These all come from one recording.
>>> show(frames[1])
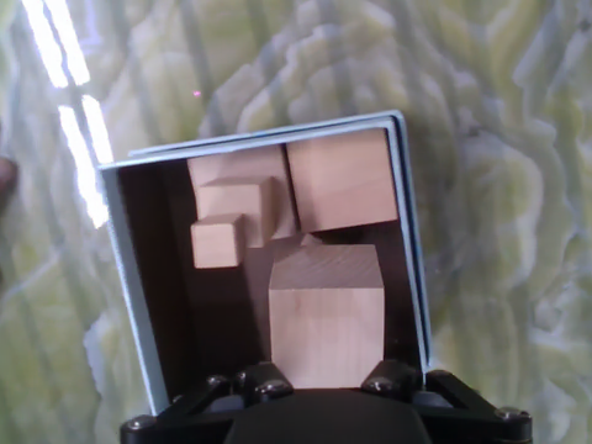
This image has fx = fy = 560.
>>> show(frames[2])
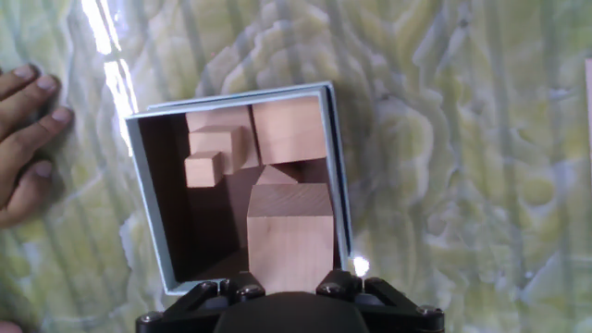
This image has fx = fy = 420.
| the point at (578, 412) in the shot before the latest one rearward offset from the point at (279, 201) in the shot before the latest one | 6.8 centimetres |
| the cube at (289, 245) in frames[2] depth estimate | 16.7 centimetres |
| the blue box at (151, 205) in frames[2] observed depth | 32.2 centimetres |
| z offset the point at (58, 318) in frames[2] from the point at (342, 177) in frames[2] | 10.6 centimetres |
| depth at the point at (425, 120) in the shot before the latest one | 32.3 centimetres |
